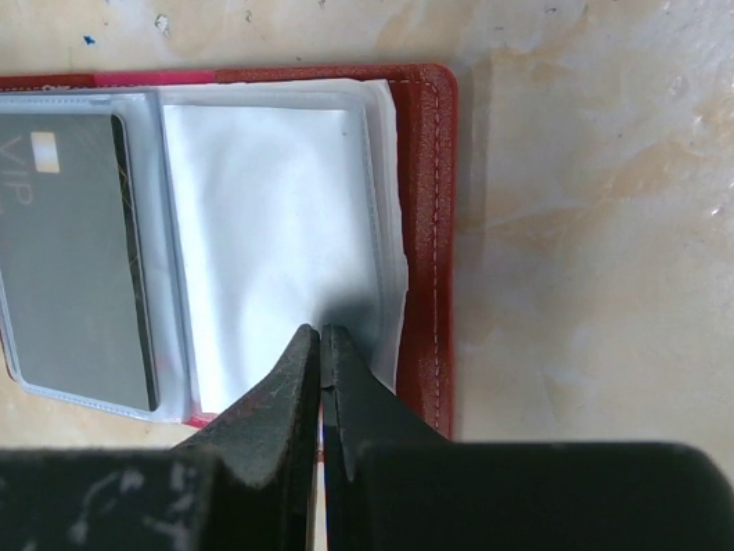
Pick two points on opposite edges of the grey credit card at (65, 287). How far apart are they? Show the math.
Physical span ≈ 8.6 cm
Opposite edges: (44, 113), (79, 396)
Span in the image = √((79 − 44)² + (396 − 113)²) = 285 px
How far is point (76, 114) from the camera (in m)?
0.153
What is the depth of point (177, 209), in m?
0.154
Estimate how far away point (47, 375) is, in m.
0.188
